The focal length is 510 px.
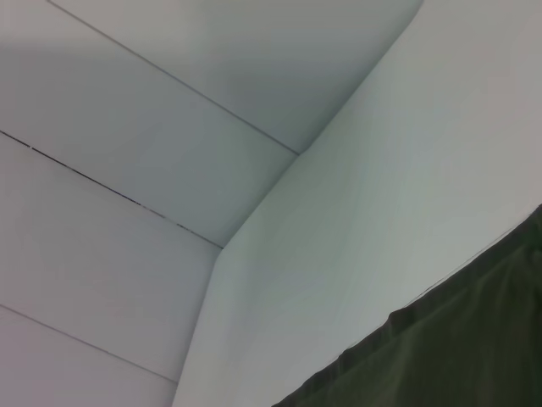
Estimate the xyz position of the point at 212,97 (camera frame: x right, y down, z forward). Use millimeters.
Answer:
(-127, -215, 1032)

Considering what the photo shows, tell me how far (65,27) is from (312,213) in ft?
1.930

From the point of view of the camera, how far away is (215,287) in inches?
46.34

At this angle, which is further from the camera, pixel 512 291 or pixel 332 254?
pixel 332 254

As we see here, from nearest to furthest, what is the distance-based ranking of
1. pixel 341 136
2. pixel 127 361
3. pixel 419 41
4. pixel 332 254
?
pixel 332 254
pixel 419 41
pixel 341 136
pixel 127 361

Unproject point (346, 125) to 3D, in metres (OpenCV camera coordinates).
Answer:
(0.125, -0.141, 0.913)

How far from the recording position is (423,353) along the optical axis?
1.389 feet

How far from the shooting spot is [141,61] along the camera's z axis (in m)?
0.998

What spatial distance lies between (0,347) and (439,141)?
827 mm

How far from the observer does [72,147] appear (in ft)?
3.816

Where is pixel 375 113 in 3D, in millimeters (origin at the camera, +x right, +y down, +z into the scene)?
(156, -145, 808)

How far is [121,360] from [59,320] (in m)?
0.144

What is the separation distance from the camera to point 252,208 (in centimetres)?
121.6

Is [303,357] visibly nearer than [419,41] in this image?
Yes

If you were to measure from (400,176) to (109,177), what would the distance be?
0.798 m

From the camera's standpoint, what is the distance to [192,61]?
0.984 m

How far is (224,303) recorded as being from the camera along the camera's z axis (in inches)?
40.79

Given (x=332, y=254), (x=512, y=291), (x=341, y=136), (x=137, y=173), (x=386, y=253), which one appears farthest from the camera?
(x=137, y=173)

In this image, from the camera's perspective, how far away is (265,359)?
71.1cm

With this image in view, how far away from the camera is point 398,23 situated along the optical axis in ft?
2.917

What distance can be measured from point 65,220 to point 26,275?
0.517ft

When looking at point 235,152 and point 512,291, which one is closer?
point 512,291

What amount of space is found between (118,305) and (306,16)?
691mm
